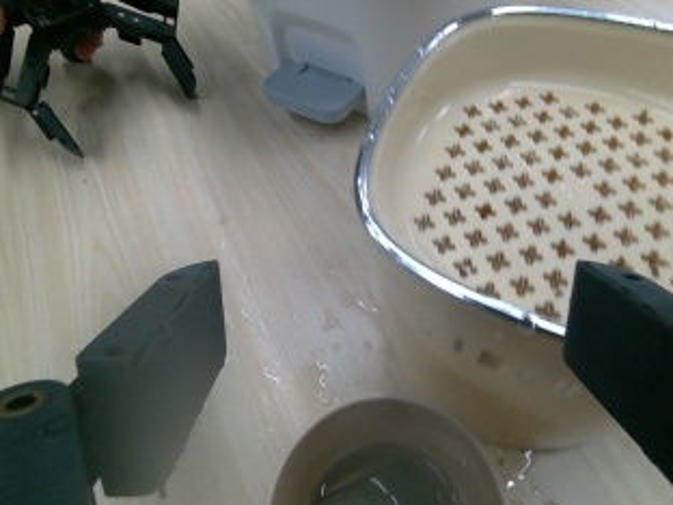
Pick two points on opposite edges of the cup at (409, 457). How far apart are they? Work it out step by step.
Physical size ≈ 6.3 cm
Edge pixels: (287, 457), (486, 457)
Size in pixels = 486 - 287 = 199 px
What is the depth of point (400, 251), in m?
0.129
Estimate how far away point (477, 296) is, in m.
0.121
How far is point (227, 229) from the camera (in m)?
0.300
